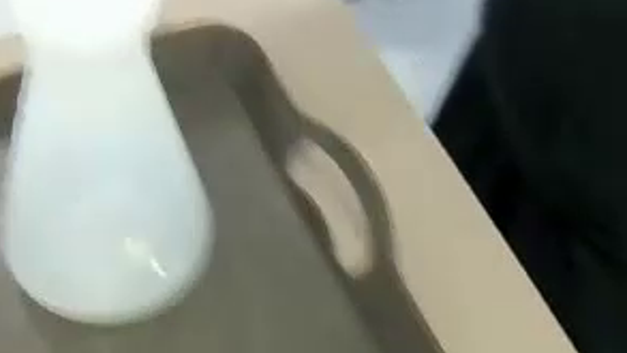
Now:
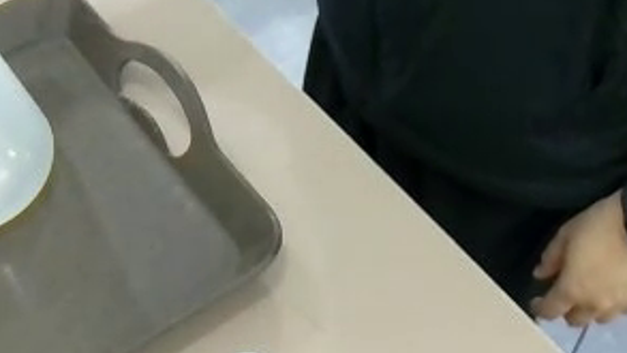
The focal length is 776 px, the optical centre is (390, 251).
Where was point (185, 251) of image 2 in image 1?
out of view
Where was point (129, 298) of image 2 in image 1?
out of view
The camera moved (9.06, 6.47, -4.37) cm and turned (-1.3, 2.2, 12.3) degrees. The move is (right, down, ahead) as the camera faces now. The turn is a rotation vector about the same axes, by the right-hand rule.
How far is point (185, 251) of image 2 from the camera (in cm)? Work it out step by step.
In image 1: out of view, so can't triangulate
Estimated depth ≈ 42.2 cm
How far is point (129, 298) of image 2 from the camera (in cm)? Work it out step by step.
In image 1: out of view, so can't triangulate
Estimated depth ≈ 40.1 cm
